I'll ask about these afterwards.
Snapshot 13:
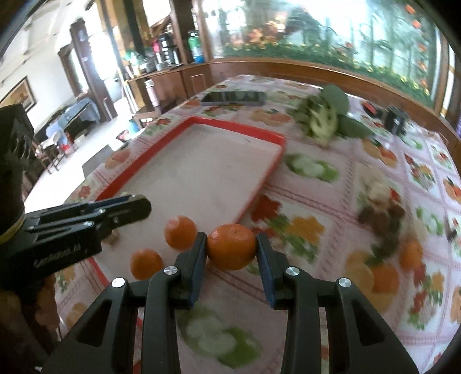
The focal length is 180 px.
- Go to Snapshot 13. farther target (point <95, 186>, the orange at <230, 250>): Point <95, 186>.
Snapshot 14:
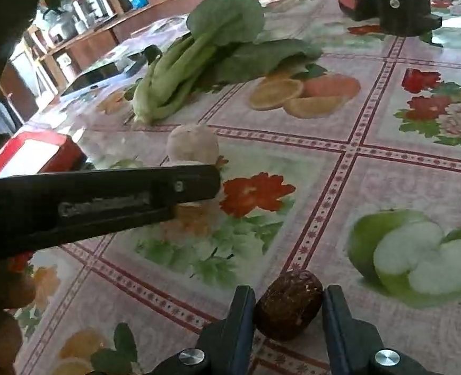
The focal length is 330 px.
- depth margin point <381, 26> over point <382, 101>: 3 in.
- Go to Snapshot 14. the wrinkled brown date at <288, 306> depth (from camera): 4 in.
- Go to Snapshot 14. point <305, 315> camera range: 4 in.
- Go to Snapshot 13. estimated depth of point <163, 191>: 10 in.
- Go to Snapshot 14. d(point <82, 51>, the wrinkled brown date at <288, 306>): 71 in.
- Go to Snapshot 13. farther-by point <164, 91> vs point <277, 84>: 36 in.
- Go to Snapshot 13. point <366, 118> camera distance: 13 in.
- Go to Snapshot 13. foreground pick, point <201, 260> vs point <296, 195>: Point <201, 260>.
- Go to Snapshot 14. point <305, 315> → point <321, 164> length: 4 in.
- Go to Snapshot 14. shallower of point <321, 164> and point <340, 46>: Point <321, 164>.
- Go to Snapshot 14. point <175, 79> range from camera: 11 in.
